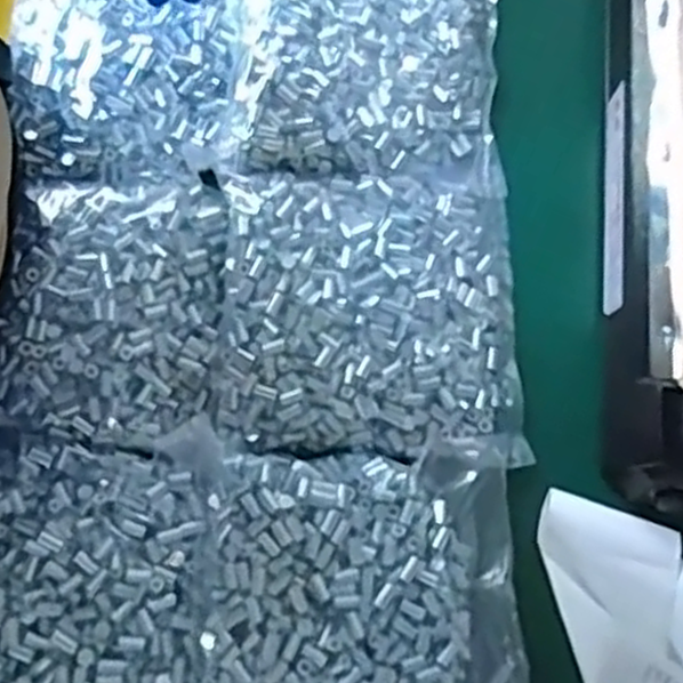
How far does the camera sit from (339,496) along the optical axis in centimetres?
61.4

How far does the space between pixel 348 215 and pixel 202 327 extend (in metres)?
0.134

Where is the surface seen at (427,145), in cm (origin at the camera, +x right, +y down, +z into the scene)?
(6.6, -15.1, 68.1)

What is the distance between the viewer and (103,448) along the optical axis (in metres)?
0.624

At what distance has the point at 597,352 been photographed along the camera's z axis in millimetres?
695

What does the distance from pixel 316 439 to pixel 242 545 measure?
0.087m

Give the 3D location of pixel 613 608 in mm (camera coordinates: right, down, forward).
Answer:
(174, 168, 606)

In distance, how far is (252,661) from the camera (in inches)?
23.11

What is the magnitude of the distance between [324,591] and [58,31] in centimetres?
45.5

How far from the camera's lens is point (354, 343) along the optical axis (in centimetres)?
63.7

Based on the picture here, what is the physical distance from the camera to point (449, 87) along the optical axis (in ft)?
2.246

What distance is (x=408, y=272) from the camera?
651mm

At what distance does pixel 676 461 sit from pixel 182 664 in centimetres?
33.7

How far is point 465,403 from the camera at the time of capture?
644 millimetres

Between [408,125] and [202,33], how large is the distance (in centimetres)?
17.9

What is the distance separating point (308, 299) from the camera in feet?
2.081

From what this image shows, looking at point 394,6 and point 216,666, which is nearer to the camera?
point 216,666

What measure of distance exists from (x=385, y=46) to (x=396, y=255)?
170mm

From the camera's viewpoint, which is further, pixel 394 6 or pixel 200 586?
pixel 394 6

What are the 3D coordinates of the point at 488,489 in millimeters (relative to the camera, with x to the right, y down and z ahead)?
(100, 99, 637)
